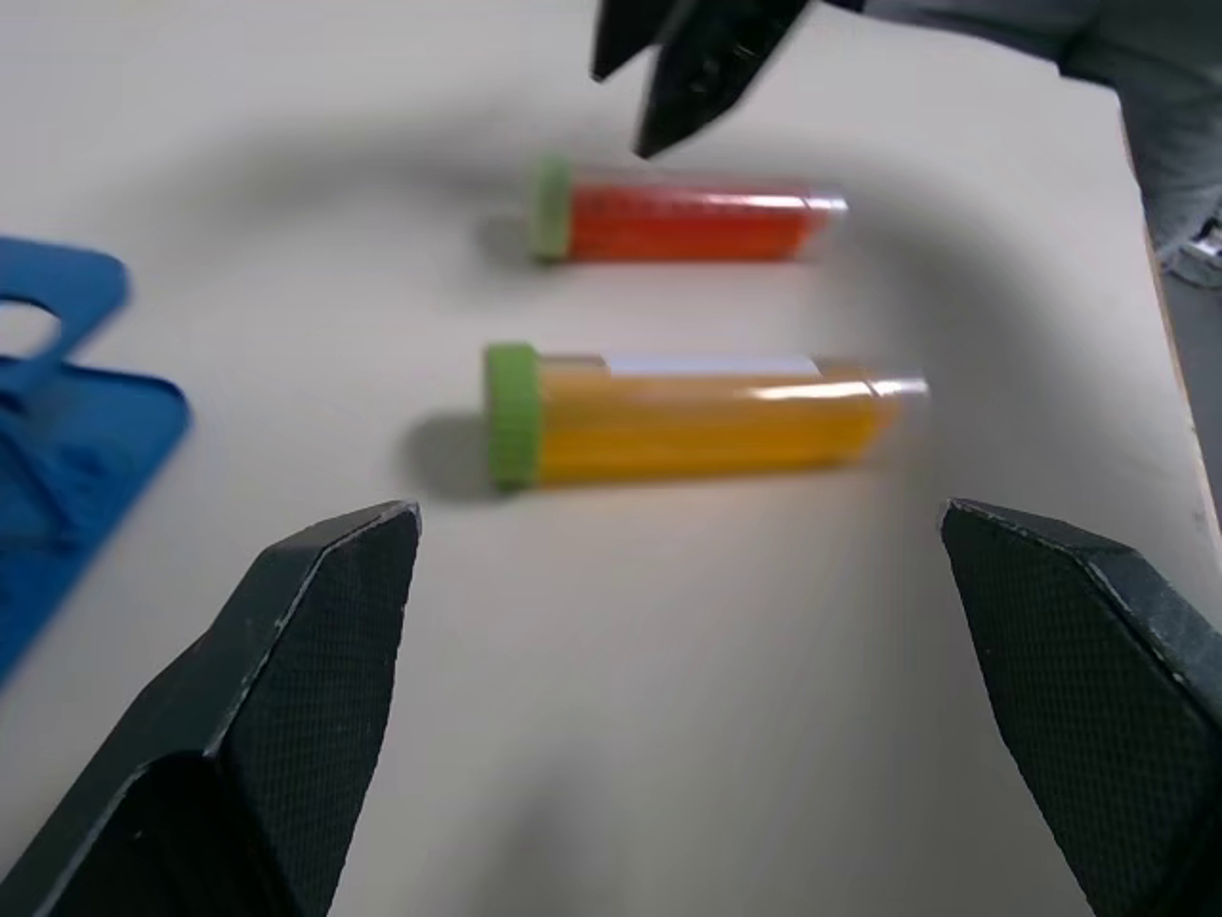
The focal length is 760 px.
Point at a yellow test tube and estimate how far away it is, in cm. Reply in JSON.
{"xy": [592, 419], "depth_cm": 17.9}
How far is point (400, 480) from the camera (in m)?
0.19
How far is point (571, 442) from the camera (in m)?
0.18
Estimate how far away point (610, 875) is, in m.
0.13
